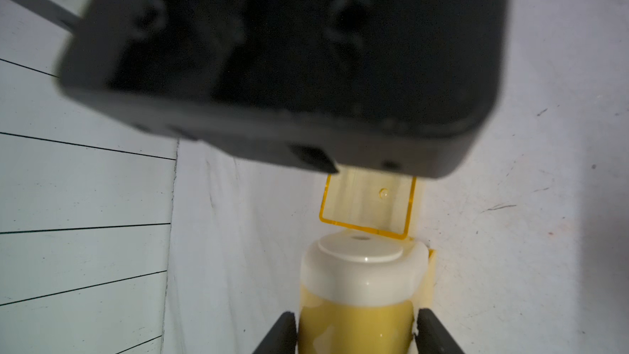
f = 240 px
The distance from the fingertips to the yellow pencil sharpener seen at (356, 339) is 0.024 metres.
